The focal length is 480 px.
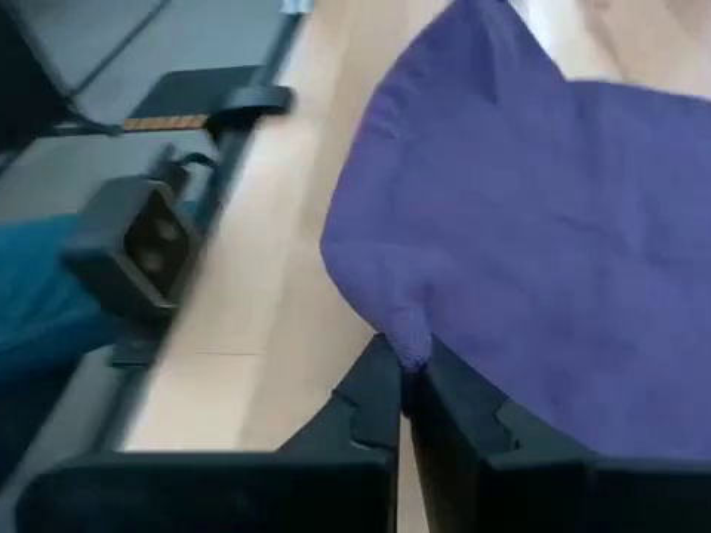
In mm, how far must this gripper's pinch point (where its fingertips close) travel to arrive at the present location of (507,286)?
86

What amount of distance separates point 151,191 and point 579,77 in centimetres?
25.8

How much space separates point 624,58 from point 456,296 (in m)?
0.24

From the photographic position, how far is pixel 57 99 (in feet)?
6.48

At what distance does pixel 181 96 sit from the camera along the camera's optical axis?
6.310 feet

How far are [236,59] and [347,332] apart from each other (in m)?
2.17

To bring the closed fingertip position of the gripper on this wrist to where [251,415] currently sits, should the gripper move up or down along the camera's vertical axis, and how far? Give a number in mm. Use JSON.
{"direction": "down", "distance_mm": 36}

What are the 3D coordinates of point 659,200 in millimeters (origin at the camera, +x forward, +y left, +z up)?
(210, -135, 29)

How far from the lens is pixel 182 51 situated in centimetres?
224.8

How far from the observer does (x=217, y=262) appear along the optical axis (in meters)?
0.23

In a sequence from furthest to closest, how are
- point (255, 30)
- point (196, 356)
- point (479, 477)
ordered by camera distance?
1. point (255, 30)
2. point (196, 356)
3. point (479, 477)

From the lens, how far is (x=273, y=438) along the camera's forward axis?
0.17 m

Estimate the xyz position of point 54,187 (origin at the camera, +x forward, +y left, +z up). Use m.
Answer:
(1.675, 1.044, 0.274)

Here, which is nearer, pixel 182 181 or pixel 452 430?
pixel 452 430

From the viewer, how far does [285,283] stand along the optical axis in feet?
0.72

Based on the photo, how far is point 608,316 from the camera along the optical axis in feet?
0.58

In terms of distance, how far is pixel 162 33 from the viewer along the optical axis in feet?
8.04

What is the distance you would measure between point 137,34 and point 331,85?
8.709 feet

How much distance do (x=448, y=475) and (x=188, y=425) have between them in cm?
13.4

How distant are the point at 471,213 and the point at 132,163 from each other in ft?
5.74

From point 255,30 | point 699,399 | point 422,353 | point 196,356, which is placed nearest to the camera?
point 422,353

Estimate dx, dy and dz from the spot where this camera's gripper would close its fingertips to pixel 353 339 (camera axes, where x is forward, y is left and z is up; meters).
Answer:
(0.086, 0.013, -0.011)

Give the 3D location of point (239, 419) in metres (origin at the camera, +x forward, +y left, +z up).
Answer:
(0.178, 0.043, -0.057)

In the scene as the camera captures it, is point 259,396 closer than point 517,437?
No

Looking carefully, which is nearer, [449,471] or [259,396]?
[449,471]

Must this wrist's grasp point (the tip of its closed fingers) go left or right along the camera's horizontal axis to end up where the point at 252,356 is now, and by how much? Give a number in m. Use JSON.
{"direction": "left", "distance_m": 0.054}

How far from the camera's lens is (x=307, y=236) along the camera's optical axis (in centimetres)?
23.8
